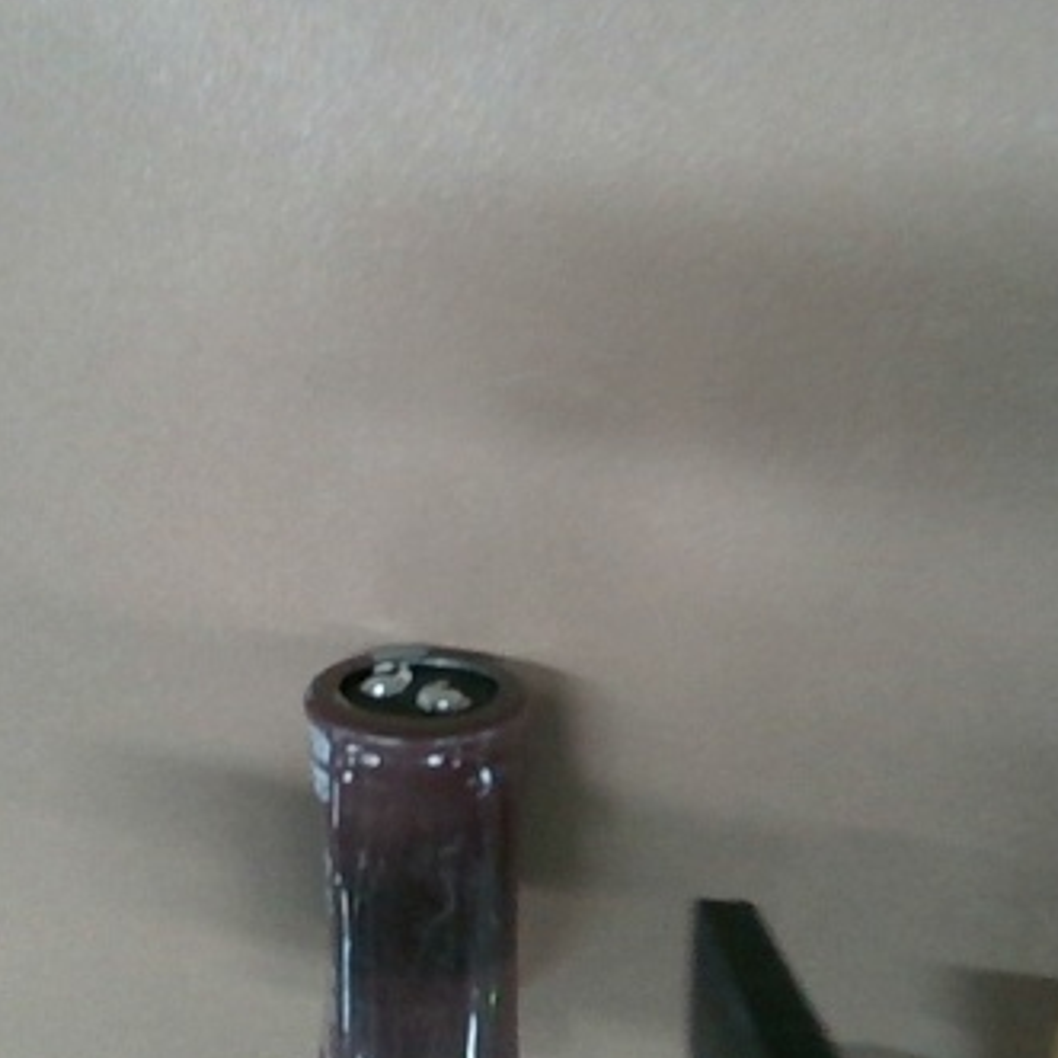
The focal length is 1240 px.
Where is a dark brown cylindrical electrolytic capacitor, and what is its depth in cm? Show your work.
Location: (413, 727)
Edges: (330, 896), (513, 896)
Span in pixels = 513 − 330 = 183 px
Physical span ≈ 2.4 cm
Distance = focal length × physical span ÷ span in pixels = 1240 × 2.4 ÷ 183 = 16.3 cm
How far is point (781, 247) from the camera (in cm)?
15.5
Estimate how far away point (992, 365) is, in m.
0.152
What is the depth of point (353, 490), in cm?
17.6
